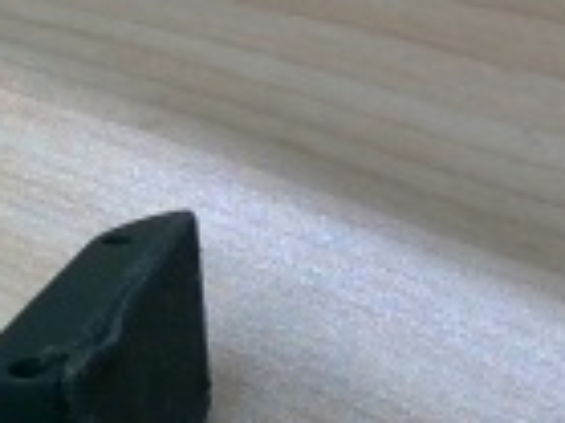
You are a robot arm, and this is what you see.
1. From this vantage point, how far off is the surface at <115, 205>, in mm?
123 millimetres
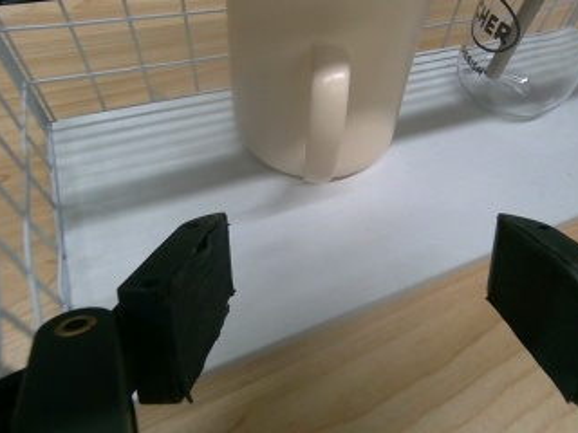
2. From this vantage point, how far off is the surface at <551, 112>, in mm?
239 millimetres
